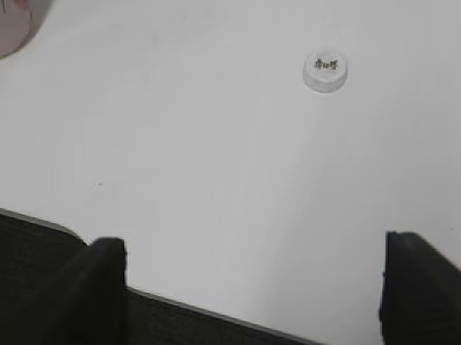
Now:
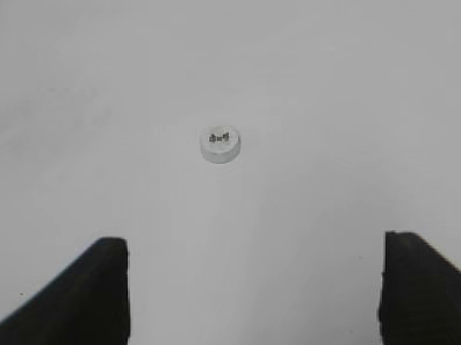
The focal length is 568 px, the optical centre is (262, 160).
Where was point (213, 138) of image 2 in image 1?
[319, 64]
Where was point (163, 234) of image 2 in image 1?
[246, 155]
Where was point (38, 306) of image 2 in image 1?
on the gripper
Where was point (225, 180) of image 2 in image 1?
[322, 112]
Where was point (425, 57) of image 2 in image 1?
out of view
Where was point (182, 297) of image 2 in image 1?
[255, 226]
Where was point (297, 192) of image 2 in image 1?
[397, 142]
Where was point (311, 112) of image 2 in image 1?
[432, 55]
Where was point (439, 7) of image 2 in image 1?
out of view
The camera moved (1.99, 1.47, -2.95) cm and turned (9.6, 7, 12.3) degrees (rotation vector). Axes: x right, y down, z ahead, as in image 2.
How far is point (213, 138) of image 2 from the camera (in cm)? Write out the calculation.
Same point in image 1: (319, 64)
Lens distortion: small
Corrected for the turn = (319, 64) rotated by (-9.6, -7, -12.3) degrees = (238, 157)
Parallax in x = 238 - 213 = 25 px
Pixels from centre = 238 - 262 = -24 px
Depth = (focal length * move right - pixels from centre * move ahead) / parallax = (568 * 1.99 - (-24) * (-2.95)) / 25 = (1130.32 - 70.8) / 25 = 1059.52 / 25 = 42.4 cm
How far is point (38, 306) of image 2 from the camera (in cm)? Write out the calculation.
Same point in image 1: it moves with the camera, so can't triangulate
Estimated depth: about 8.9 cm
